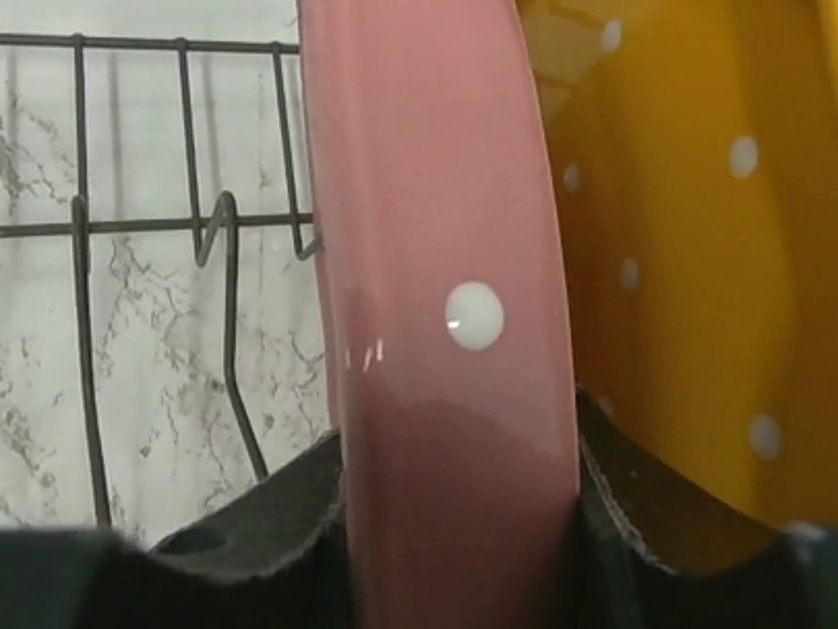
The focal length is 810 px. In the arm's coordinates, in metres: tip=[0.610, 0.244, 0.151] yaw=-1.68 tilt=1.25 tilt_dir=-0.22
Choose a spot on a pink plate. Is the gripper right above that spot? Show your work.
Pink plate: pixel (441, 290)
Where the gripper would land: (362, 467)
Gap right in the picture: about -0.024 m (as if seen from straight overhead; perspective puts the point's pixel right of the landing spot)
Gap up in the picture: about -0.005 m (as if seen from straight overhead; perspective puts the point's pixel above the landing spot)
Picture right, in the arm's axes = (cos(yaw), sin(yaw)) = (cos(-1.68), sin(-1.68)) = (-0.109, -0.994)
Picture up, in the arm's axes = (-sin(yaw), cos(yaw)) = (0.994, -0.109)
Move = gap right * picture right + gap up * picture up = -0.024 * (-0.109, -0.994) + (-0.005) * (0.994, -0.109) = (-0.002, 0.024) m
New position = tip + move = (0.610, 0.244) + (-0.002, 0.024) = (0.608, 0.268) m
Length of the move = sqrt((-0.002)^2 + 0.024^2) = 0.024 m
Lined up (within 0.02 m)? 0.024 >= 0.02, so no
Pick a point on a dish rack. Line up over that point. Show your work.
Dish rack: pixel (79, 42)
Where the gripper would land: (362, 467)
Gap right in the picture: about -0.101 m
Gap up in the picture: about 0.133 m
Picture right, in the arm's axes = (cos(yaw), sin(yaw)) = (cos(-1.68), sin(-1.68)) = (-0.109, -0.994)
Picture up, in the arm's axes = (-sin(yaw), cos(yaw)) = (0.994, -0.109)
Move = gap right * picture right + gap up * picture up = -0.101 * (-0.109, -0.994) + 0.133 * (0.994, -0.109) = (0.143, 0.086) m
New position = tip + move = (0.610, 0.244) + (0.143, 0.086) = (0.753, 0.330) m
Length of the move = sqrt(0.143^2 + 0.086^2) = 0.167 m
Lined up already (within 0.02 m)? 0.167 >= 0.02, so no
